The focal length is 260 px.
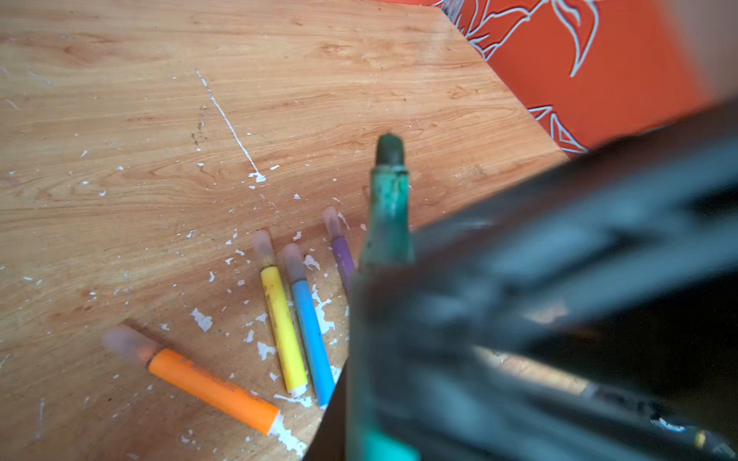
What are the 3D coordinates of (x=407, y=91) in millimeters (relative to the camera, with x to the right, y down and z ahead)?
(55, -206, 439)

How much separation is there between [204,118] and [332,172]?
15.5 cm

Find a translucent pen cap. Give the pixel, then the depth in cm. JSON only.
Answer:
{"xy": [128, 343], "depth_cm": 18.0}

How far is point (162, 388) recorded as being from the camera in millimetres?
184

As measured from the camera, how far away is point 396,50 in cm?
49.1

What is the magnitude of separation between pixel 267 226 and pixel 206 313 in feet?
0.286

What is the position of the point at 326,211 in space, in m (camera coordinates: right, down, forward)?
(-0.053, -0.010, 0.279)

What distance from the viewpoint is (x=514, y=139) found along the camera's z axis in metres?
0.472

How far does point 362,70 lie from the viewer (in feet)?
1.405

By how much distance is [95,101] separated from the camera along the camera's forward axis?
26.5cm

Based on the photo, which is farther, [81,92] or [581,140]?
[581,140]

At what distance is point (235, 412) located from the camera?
181 mm

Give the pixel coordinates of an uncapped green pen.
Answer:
(389, 223)

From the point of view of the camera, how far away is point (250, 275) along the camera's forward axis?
235 millimetres

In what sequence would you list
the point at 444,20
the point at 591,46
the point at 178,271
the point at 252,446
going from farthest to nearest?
1. the point at 444,20
2. the point at 591,46
3. the point at 178,271
4. the point at 252,446

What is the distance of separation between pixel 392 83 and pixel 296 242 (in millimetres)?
314

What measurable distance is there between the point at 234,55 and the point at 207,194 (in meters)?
0.213

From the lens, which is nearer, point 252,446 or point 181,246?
point 252,446

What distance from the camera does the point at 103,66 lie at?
0.286m
